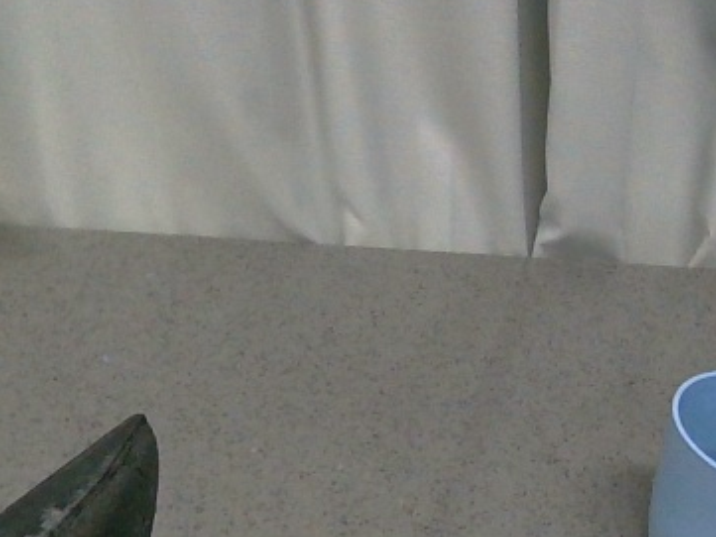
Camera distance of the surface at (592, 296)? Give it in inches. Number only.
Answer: 25.0
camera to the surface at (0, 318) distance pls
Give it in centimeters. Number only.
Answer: 59.9
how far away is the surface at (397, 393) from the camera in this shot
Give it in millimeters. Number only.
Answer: 525
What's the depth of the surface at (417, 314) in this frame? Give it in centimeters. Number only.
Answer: 61.2
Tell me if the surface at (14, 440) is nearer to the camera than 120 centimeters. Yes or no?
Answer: yes
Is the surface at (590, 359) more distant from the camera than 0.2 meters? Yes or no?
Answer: yes
